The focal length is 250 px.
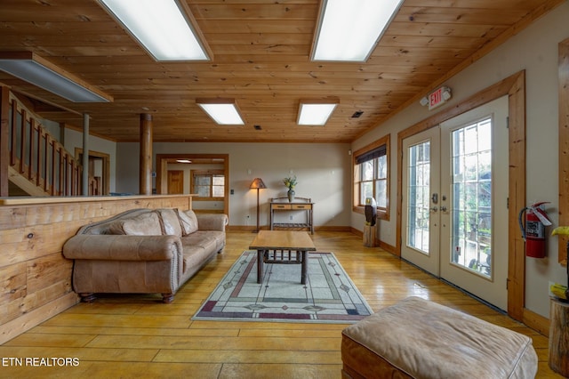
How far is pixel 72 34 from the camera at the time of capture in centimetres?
213

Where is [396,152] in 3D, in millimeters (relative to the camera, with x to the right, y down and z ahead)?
(1888, -620, 4152)

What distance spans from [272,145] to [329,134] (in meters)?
1.55

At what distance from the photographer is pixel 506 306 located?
214cm

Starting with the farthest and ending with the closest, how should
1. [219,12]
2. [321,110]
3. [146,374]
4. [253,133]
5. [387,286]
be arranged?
[253,133], [321,110], [387,286], [219,12], [146,374]

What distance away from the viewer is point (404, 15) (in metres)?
1.89

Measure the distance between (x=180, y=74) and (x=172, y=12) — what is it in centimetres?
112

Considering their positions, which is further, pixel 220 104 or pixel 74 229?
pixel 220 104

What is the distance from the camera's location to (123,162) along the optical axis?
21.5 ft

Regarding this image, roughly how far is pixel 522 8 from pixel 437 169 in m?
1.65

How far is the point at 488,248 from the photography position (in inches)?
92.9

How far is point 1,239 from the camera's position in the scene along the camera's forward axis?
171 centimetres

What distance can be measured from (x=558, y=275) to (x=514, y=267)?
12.7 inches

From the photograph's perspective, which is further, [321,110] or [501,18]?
[321,110]

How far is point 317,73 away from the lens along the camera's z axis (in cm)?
280

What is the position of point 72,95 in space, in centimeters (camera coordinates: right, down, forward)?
(-288, -127, 336)

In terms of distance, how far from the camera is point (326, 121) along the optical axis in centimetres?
468

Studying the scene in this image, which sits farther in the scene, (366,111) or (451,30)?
(366,111)

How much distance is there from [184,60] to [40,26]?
110cm

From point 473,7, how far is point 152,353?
10.9 ft

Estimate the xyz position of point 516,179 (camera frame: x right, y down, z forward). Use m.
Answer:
(1.91, -0.08, 2.04)

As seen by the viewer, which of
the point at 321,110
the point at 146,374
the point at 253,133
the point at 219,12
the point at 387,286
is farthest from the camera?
the point at 253,133

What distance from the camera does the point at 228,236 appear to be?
5.75 metres
